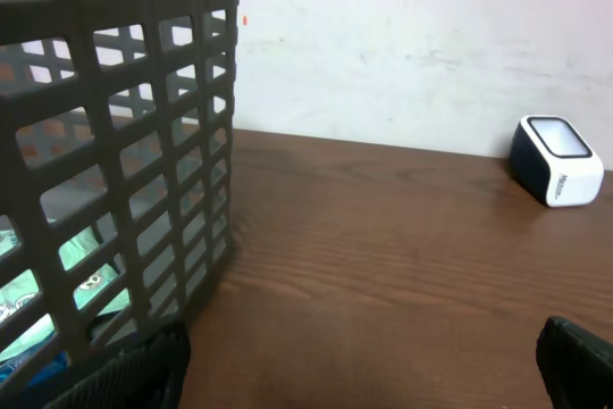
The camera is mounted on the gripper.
In order to align with the pale green soft plastic packet seen at <16, 293>, should the arm translate left or right? Left.
i need the depth for the pale green soft plastic packet seen at <16, 293>
In inches, please. 8.9 inches.
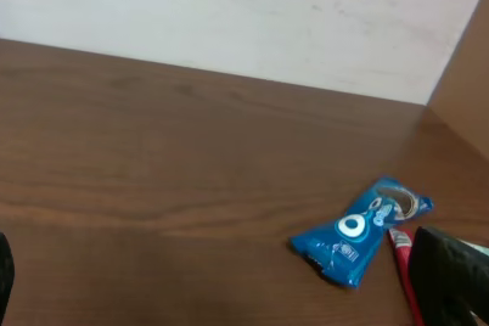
In order to align with the packet seen at <338, 245>, should the arm translate left or right? Right.
i need the depth for the packet seen at <338, 245>
In inches, please. 12.4 inches.
